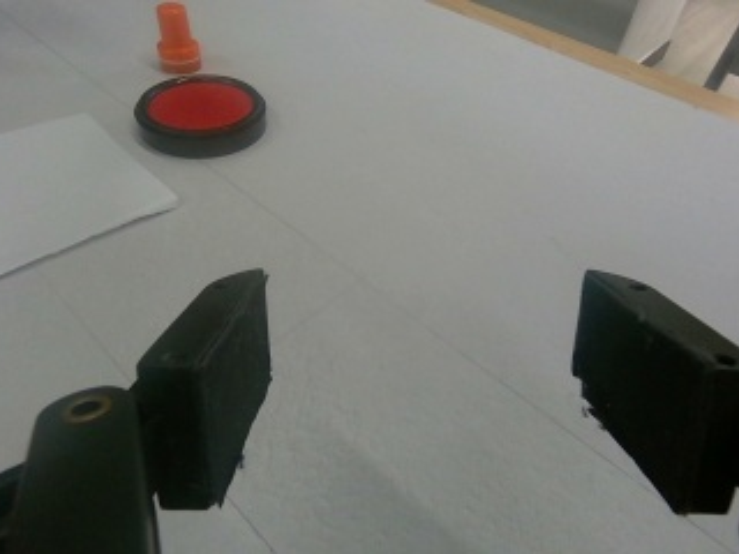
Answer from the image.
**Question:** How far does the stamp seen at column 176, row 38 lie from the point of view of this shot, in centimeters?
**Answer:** 31.1

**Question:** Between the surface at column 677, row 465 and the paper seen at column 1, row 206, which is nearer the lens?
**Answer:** surface at column 677, row 465

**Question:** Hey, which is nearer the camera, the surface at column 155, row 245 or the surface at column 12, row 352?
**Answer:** surface at column 12, row 352

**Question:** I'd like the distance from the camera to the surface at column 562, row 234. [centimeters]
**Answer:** 24.1

